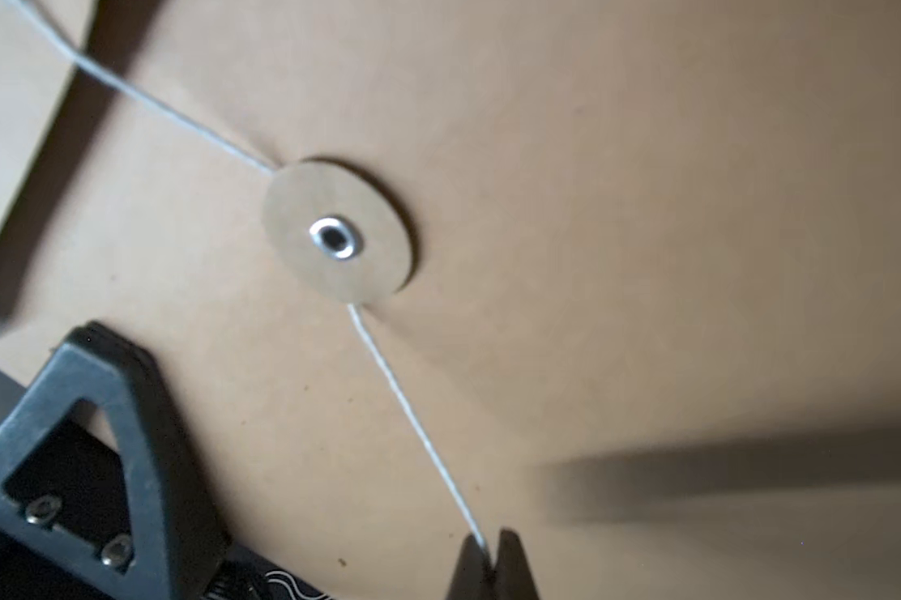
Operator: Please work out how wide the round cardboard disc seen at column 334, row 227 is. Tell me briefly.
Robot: Looks like 2 cm.
